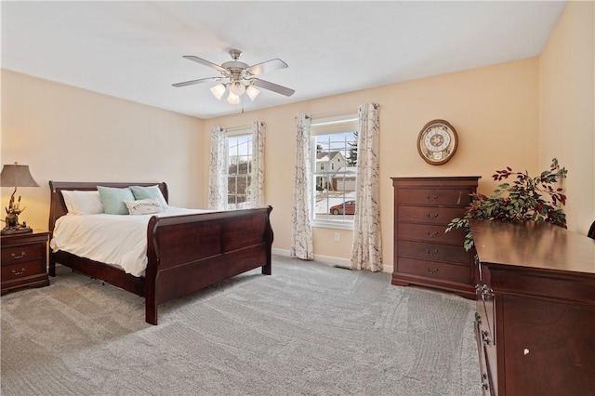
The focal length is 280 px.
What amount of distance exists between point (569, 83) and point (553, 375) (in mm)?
2392

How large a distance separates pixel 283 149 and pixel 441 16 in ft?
9.87

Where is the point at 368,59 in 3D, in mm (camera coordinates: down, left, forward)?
(-1555, -801, 3125)

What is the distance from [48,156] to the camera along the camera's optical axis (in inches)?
149

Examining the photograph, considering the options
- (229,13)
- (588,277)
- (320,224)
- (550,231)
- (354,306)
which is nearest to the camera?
(588,277)

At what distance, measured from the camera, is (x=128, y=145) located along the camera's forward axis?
4.66 metres

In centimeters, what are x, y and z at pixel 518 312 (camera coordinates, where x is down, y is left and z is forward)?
(34, -65, 82)

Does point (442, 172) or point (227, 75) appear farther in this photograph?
point (442, 172)

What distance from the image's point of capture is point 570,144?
2.13 metres

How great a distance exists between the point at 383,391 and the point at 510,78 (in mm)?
3476

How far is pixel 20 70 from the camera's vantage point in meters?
3.46

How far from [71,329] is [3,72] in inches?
132

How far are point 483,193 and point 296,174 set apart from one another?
2601 millimetres

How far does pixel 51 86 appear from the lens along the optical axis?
3.80 meters

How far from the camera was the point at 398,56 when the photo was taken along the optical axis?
9.95 feet

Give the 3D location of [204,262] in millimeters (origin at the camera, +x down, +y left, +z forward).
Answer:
(671, 970, 2881)

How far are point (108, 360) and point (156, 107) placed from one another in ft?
14.2

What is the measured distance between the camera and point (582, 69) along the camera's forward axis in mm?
1907

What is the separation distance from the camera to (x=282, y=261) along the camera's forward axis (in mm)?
4430

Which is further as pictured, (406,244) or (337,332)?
(406,244)

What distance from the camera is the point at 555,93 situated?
8.15 feet

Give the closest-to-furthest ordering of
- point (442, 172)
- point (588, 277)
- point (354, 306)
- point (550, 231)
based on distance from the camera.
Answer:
point (588, 277), point (550, 231), point (354, 306), point (442, 172)
